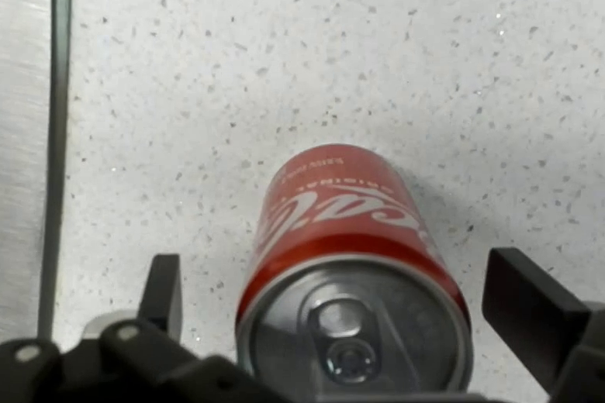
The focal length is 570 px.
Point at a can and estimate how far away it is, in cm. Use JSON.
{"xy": [354, 314], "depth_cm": 13.0}
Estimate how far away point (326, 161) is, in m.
0.20
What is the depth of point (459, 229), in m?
0.22
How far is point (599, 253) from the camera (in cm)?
21.9
